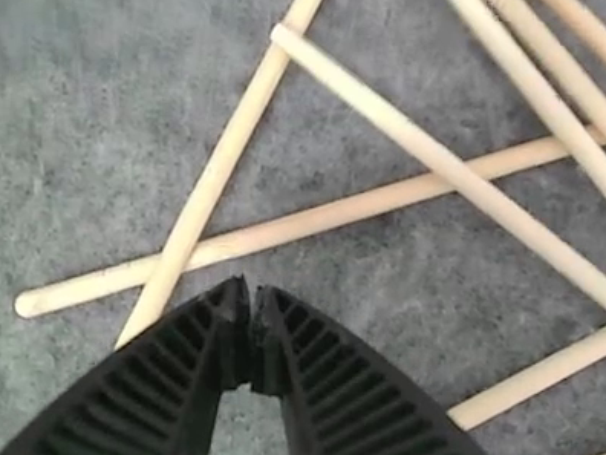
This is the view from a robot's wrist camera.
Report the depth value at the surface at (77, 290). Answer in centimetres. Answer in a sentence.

The range from the camera to the surface at (77, 290) is 15.5 cm.

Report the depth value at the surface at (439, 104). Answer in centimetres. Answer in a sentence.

The range from the camera to the surface at (439, 104) is 16.7 cm.

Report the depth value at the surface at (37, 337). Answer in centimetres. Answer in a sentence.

The range from the camera to the surface at (37, 337) is 15.6 cm.

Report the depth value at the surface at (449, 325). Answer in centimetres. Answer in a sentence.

The range from the camera to the surface at (449, 325) is 16.4 cm.

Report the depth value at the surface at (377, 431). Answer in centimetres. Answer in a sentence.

The range from the camera to the surface at (377, 431) is 9.3 cm.

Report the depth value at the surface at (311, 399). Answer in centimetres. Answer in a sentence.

The range from the camera to the surface at (311, 399) is 10.0 cm.

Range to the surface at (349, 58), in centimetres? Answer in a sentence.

The depth of the surface at (349, 58) is 16.6 cm.

